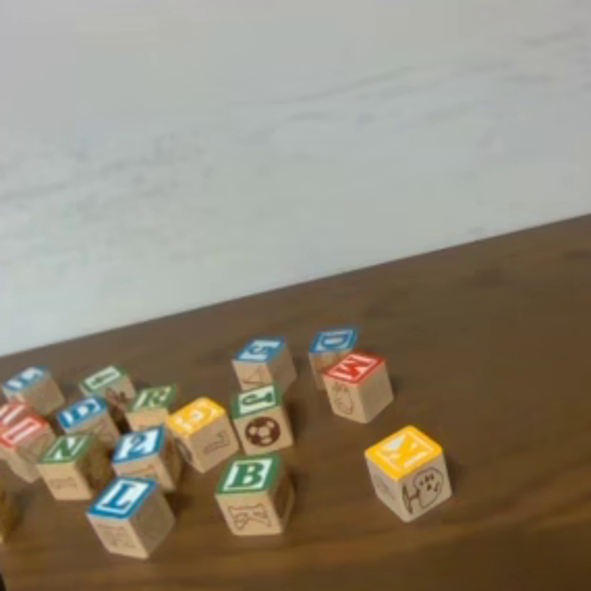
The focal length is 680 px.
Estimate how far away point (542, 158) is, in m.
0.569
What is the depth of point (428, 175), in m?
0.574
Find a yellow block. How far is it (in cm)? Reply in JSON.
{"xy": [409, 446], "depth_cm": 33.3}
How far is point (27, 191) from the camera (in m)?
0.574
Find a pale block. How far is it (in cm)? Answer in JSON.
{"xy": [357, 386], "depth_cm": 40.1}
